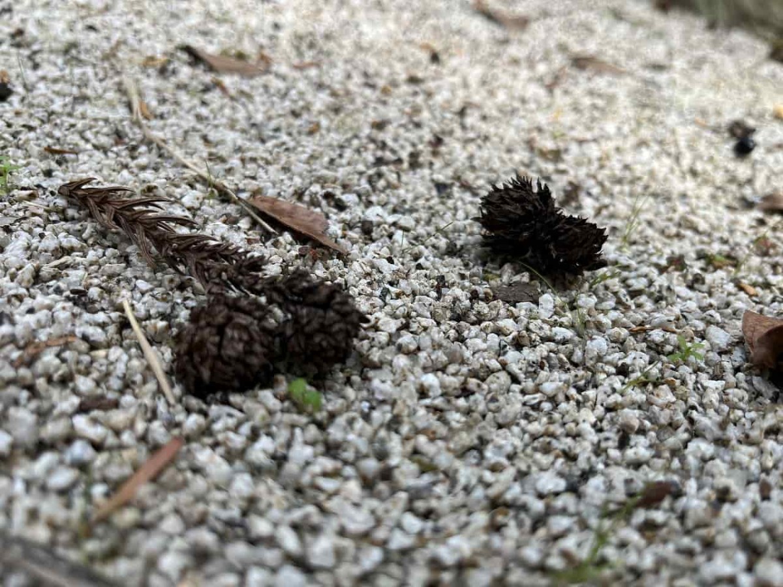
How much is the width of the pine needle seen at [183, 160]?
2 mm
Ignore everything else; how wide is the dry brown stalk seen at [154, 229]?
13 mm
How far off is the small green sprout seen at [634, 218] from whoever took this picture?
269 mm
